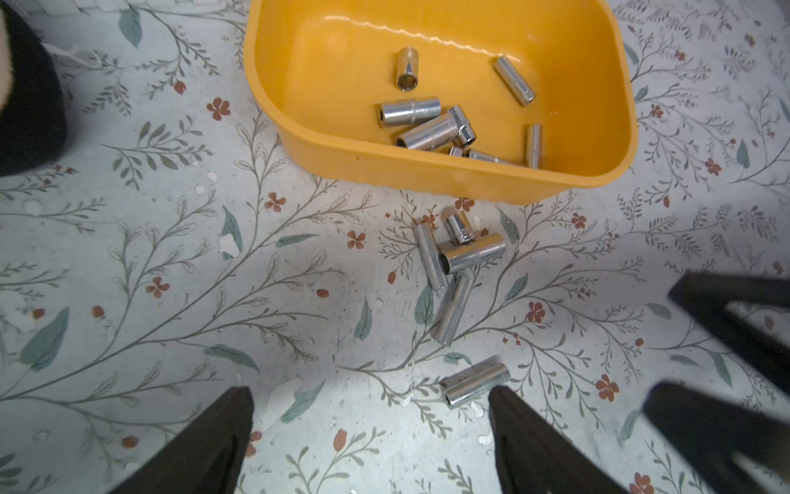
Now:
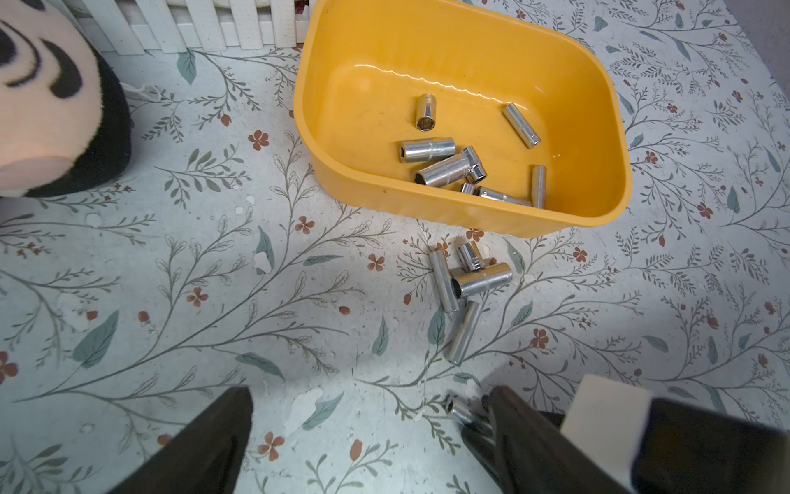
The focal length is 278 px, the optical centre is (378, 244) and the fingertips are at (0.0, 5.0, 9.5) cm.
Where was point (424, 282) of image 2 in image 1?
[409, 258]
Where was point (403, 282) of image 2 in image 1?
[386, 260]
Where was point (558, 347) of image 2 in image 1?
[555, 320]
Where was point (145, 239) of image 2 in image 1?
[93, 226]
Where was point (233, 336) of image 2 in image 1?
[200, 328]
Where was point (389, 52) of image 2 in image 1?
[363, 2]
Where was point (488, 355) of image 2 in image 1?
[480, 332]
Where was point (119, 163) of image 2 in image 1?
[49, 139]
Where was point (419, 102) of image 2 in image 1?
[399, 58]
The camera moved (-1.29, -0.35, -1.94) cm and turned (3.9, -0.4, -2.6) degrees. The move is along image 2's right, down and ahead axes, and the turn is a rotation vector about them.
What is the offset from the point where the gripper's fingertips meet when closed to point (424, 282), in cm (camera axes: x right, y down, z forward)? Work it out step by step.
Match in image 1: (409, 258)
Lens distortion: small
With the camera's turn undone = (409, 258) rotated by (-3.9, 0.4, 2.6) degrees = (410, 279)
Shift in x = 410 - 424 = -14 px
Pixels from centre = 410 - 378 = 32 px
Depth = (focal length * move right - pixels from centre * move ahead) / shift = (278 * (-1.29) - 32 * (-1.94)) / (-14) = (-358.62 - (-62.08)) / (-14) = -296.54 / (-14) = 21.2 cm
Right of the camera: about 3.5 cm
Down from the camera: about 2.7 cm
Offset = (right, down, depth) - fingertips = (3.5, 2.7, 21.2) - (0.0, 5.0, 9.5) = (3.5, -2.3, 11.7) cm
Would closing now pinch that exact spot? no
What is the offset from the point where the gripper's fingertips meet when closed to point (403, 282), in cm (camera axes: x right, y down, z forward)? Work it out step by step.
Match in image 1: (386, 260)
Lens distortion: small
With the camera's turn undone = (386, 260) rotated by (-3.9, 0.4, 2.6) degrees = (387, 279)
Shift in x = 387 - 403 = -16 px
Pixels from centre = 387 - 378 = 9 px
Depth = (focal length * move right - pixels from centre * move ahead) / shift = (278 * (-1.29) - 9 * (-1.94)) / (-16) = (-358.62 - (-17.46)) / (-16) = -341.16 / (-16) = 21.3 cm
Right of the camera = (x - centre x) * depth / focal length = (403 - 378) * 21.3 / 278 = 1.9 cm
Down from the camera = (y - centre y) * depth / focal length = (282 - 244) * 21.3 / 278 = 2.9 cm
Offset = (right, down, depth) - fingertips = (1.9, 2.9, 21.3) - (0.0, 5.0, 9.5) = (1.9, -2.1, 11.8) cm
Would closing now pinch that exact spot? no
